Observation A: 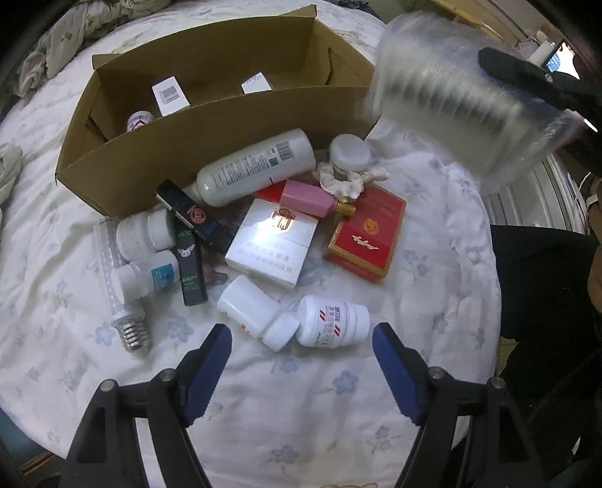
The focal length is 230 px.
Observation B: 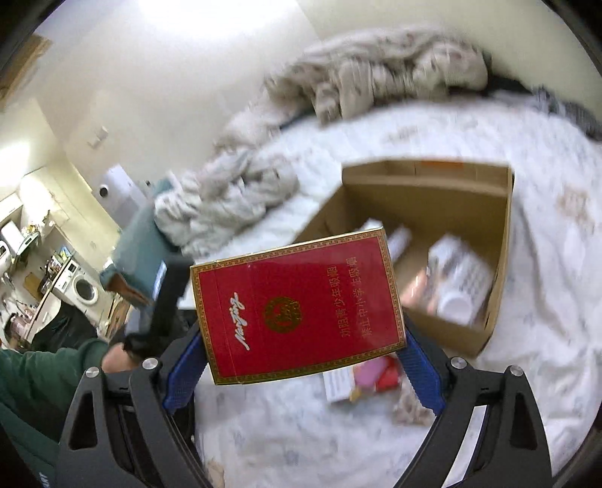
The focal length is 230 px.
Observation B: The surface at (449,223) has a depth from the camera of 28.8 cm.
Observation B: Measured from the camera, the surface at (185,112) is 120.3 cm away.
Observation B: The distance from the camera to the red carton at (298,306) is 9.2 cm.
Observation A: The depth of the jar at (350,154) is 18.0 cm.
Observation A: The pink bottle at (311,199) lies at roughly 17.7 cm from the camera.
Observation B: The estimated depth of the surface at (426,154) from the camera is 48.8 cm.
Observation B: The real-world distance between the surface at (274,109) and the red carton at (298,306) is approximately 157.1 cm.
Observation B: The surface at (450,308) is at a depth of 18.0 cm.
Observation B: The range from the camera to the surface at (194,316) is 29.0 cm.
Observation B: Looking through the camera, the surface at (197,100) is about 119.6 cm away.
